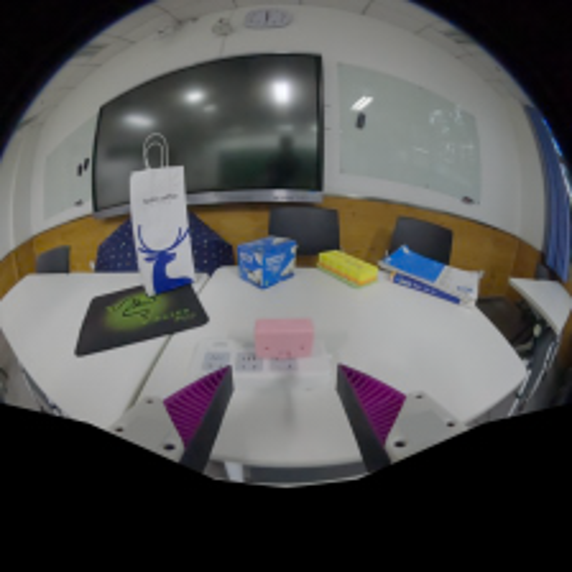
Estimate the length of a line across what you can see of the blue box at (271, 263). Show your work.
True span ≈ 13.6 cm
Edge pixels: (238, 263), (294, 263)
Span in the image = 294 - 238 = 56 px
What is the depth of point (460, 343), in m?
0.320
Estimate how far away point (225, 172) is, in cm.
126.8
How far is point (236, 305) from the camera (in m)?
0.448
